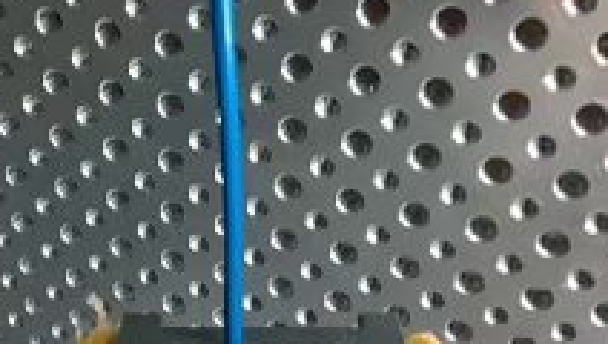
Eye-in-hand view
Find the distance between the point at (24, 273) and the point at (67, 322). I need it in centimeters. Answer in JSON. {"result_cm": 2.6}
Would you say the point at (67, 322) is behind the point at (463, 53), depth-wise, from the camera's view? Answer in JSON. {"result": true}
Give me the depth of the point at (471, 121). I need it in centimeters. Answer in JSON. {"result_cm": 24.5}
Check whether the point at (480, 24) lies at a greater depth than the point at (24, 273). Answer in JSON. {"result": false}
